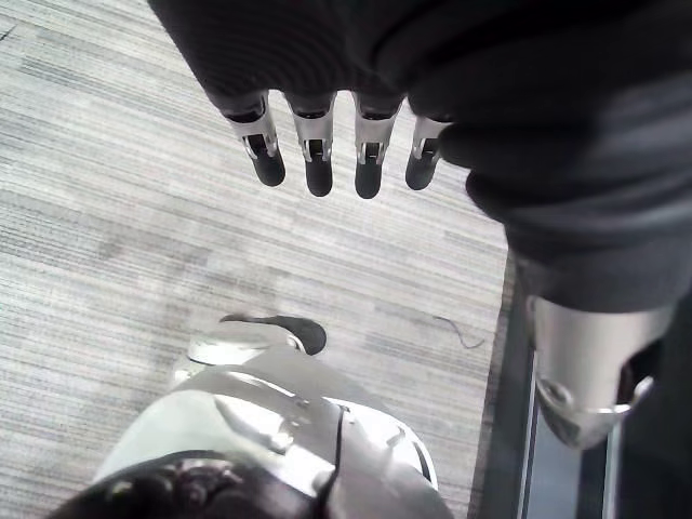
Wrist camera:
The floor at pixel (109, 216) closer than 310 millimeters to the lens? no
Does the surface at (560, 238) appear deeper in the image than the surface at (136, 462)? no
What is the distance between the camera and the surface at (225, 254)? about 583 millimeters
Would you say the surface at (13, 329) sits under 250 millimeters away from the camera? no
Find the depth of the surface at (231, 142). about 615 millimeters
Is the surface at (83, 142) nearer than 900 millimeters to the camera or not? yes
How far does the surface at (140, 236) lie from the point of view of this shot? about 557 millimeters
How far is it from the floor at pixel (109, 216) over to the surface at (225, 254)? about 193 millimeters
